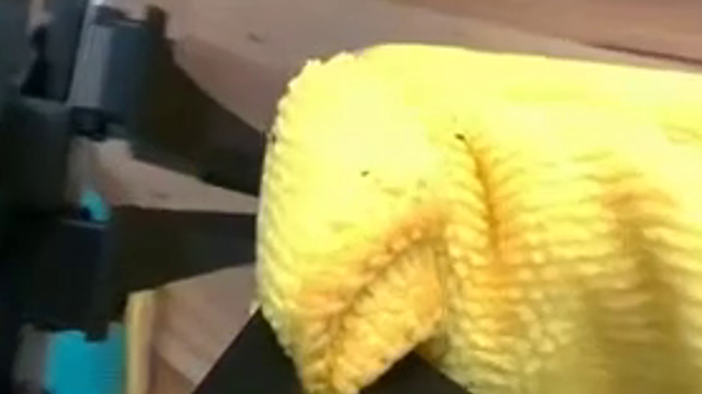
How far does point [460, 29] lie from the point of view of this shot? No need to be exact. Approx. 20 cm
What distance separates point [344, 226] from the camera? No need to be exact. Approx. 9 cm
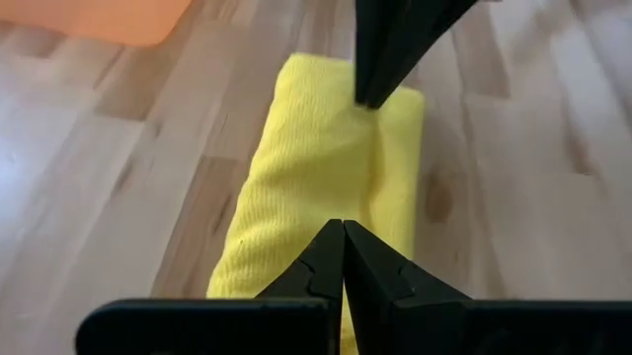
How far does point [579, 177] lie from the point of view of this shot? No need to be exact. Approx. 22 cm
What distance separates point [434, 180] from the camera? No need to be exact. Approx. 21 cm
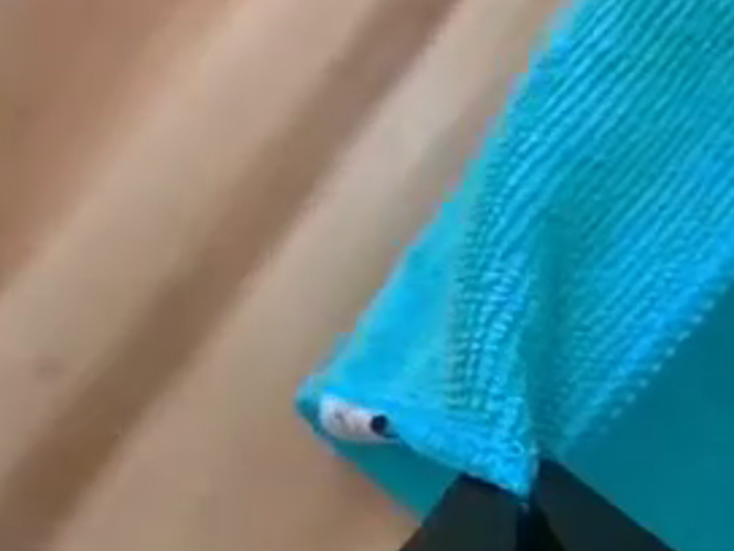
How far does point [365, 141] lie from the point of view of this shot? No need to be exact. Approx. 23 cm
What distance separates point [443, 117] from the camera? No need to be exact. Approx. 23 cm
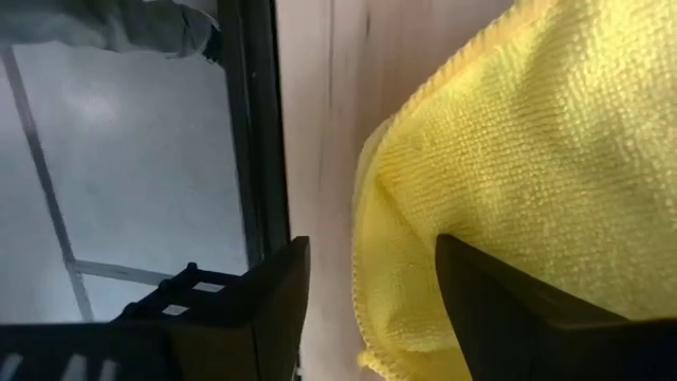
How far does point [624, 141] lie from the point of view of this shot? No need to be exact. Approx. 9 cm
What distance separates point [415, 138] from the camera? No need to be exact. Approx. 10 cm
